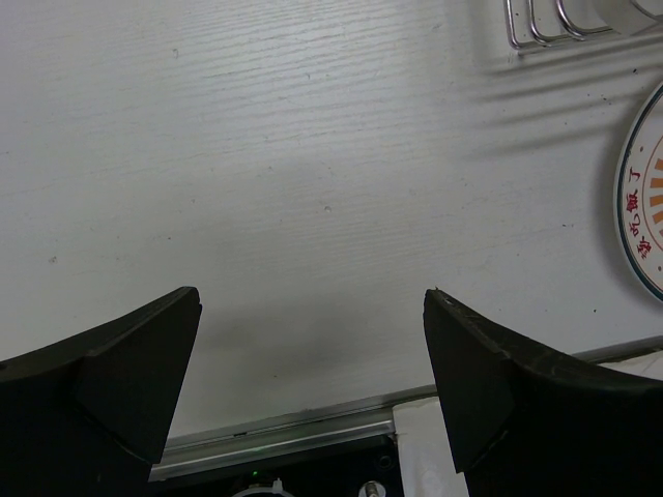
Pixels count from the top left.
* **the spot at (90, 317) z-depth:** 0.252 meters
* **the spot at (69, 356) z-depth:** 0.083 meters
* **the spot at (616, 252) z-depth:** 0.268 meters
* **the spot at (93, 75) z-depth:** 0.227 meters
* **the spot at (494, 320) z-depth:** 0.271 meters
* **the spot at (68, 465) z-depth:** 0.077 meters
